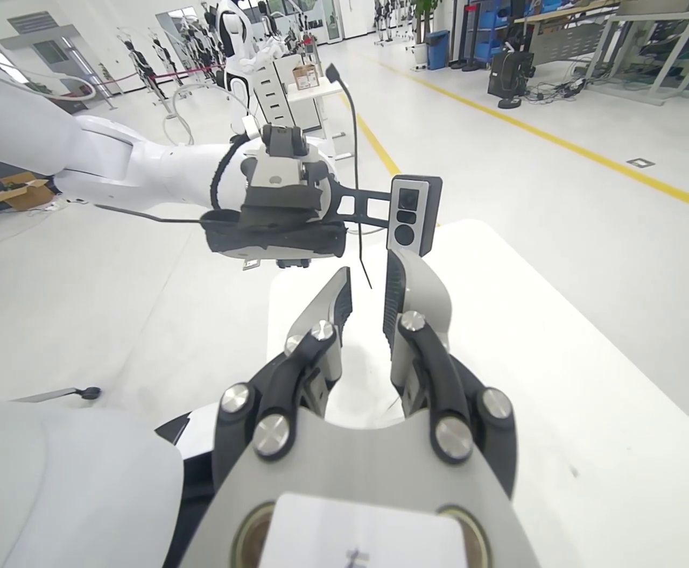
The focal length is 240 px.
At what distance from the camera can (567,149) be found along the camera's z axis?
2.152 meters

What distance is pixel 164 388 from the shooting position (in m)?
1.199

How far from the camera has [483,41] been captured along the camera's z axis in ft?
12.921

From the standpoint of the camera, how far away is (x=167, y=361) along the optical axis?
4.259 feet

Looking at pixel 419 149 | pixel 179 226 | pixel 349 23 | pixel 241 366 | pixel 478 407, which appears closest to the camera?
pixel 478 407

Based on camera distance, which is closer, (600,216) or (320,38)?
(600,216)

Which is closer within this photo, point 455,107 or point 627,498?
point 627,498

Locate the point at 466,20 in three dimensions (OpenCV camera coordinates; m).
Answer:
(1.673, -4.064, 3.974)

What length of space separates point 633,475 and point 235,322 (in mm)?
1576

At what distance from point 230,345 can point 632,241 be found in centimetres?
237.9

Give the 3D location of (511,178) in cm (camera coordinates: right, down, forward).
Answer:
(121.8, -72.6, 199.1)

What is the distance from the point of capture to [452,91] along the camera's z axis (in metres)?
3.644

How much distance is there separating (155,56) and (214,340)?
19.519 ft

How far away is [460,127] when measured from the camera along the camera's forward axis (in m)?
2.811

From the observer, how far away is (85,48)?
3988 mm

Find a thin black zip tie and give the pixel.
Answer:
[356,162]

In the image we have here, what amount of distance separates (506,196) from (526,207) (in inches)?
7.43

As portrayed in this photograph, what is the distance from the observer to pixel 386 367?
0.437 m
